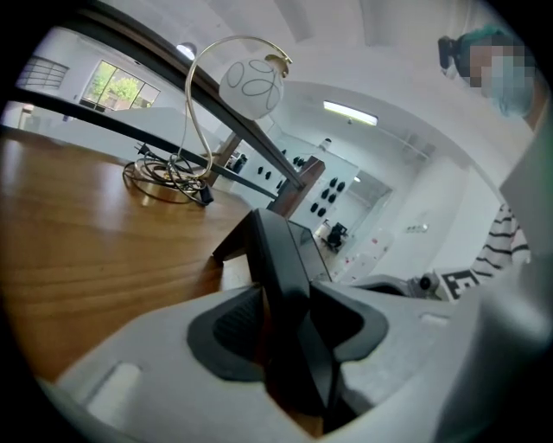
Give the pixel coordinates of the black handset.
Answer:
[281,259]

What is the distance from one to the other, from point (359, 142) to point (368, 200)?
2.008 m

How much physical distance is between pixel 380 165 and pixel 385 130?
33.01 inches

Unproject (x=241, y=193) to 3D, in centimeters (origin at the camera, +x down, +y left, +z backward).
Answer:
(-80.3, 120.3, -375.1)

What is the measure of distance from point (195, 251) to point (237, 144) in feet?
6.975

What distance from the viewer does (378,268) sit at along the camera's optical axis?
157.9cm

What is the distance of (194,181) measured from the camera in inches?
9.93

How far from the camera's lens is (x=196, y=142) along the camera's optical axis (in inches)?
58.29

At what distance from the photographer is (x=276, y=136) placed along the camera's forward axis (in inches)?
146.07

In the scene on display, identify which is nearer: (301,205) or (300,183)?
(300,183)

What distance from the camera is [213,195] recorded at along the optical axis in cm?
36.1

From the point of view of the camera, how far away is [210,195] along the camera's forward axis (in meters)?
0.272

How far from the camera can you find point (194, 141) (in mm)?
1453

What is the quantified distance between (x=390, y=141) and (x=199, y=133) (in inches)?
157.16

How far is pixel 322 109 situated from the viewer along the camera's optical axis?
2827mm

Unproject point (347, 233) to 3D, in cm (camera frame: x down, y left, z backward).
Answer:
(51.8, -264.0, -489.6)

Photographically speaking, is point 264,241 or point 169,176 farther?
point 169,176
